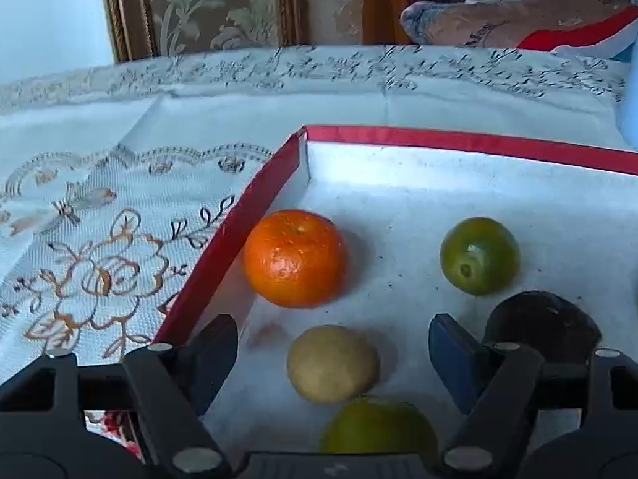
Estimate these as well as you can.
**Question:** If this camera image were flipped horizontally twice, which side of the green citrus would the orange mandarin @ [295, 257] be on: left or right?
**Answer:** left

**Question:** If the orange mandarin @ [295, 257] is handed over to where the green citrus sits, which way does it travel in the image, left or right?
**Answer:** right

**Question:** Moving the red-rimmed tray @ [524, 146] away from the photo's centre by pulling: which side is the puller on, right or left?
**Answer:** right

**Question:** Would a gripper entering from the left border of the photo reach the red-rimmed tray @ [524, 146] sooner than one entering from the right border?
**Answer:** no

